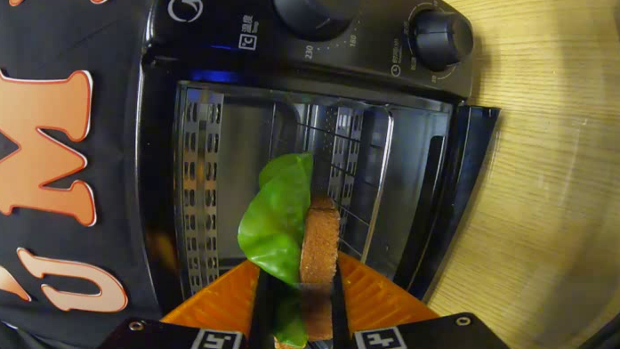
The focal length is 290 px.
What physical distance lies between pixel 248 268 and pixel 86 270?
67.8 centimetres

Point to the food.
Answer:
(293, 225)

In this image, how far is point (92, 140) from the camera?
1.452 feet

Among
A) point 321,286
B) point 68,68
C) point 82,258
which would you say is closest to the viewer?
point 321,286

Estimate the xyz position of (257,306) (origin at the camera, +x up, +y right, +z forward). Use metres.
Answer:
(-0.056, -0.018, 0.095)

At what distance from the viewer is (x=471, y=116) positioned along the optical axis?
0.488 ft

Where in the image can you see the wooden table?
(563, 117)

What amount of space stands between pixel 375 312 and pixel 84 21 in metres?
0.65

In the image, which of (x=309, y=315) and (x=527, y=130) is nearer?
(x=309, y=315)

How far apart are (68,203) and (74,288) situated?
30.3cm

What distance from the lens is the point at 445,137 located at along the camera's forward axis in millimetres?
161

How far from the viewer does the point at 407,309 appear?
3.53 inches

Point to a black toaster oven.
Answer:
[306,99]

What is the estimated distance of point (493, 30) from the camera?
0.472ft

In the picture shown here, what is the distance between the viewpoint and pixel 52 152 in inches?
16.02

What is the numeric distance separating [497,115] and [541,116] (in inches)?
1.30

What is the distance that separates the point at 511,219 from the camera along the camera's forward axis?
15.1 cm

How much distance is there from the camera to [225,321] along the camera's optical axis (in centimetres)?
8.4

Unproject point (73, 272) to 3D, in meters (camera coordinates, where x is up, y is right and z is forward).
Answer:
(-0.308, -0.567, 0.499)

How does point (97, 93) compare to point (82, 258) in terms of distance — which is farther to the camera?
point (82, 258)
